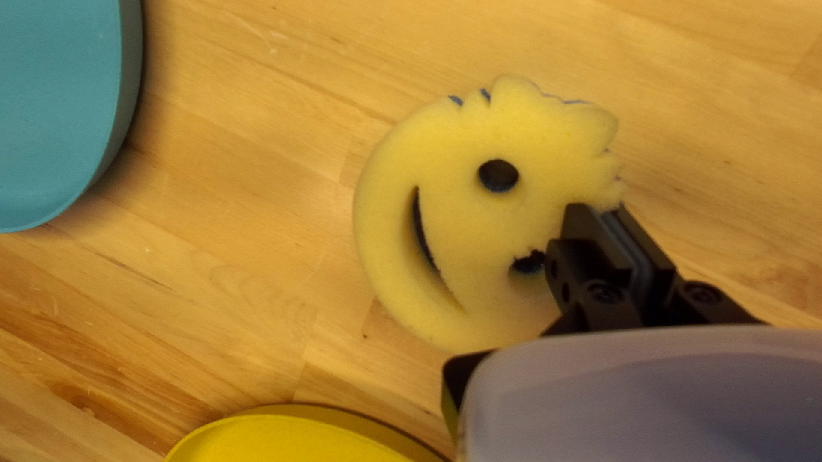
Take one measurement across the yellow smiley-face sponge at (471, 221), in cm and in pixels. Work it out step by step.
Actual size ~ 10.2 cm
Endpoints: (412, 333), (542, 90)
Size in pixels = sqrt((542 - 412)**2 + (333 - 90)**2) = 276 px
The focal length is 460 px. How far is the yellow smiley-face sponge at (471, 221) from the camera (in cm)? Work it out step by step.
Distance from the camera = focal length * actual size / size in pixels = 460 * 10.2 / 276 = 17.0 cm
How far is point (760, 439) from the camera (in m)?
0.062
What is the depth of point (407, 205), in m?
0.170
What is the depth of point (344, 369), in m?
0.250
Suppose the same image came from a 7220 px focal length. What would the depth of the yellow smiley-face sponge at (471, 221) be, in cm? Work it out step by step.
Distance from the camera = focal length * actual size / size in pixels = 7220 * 10.2 / 276 = 266.8 cm
